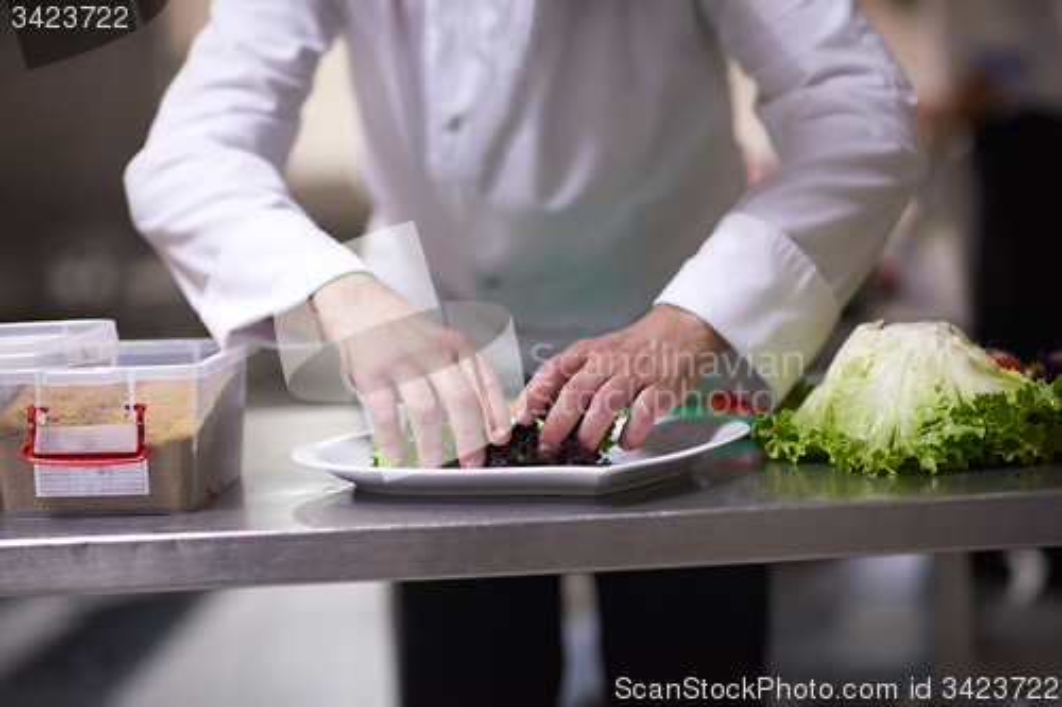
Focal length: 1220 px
Before I go further, how long is the food on plate at pixel (508, 451) in inches?

6.2 in.

The white plate at pixel (534, 480) — depth in inches?

30.5 in.

